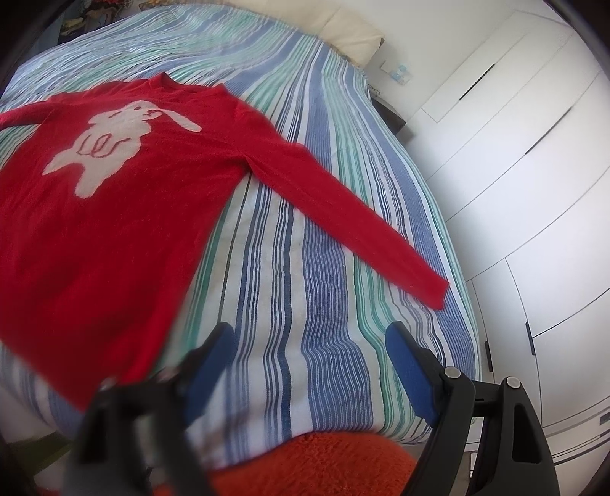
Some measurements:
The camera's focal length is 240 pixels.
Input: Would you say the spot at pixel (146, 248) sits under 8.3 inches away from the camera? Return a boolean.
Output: true
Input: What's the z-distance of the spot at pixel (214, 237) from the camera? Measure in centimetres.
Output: around 19.9 centimetres
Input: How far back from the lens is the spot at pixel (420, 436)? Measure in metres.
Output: around 0.161 metres
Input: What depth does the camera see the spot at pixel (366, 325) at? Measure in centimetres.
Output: around 23.6 centimetres
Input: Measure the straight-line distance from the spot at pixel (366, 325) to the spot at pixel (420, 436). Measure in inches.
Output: around 5.3 inches
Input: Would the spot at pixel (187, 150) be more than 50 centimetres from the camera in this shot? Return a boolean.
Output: false
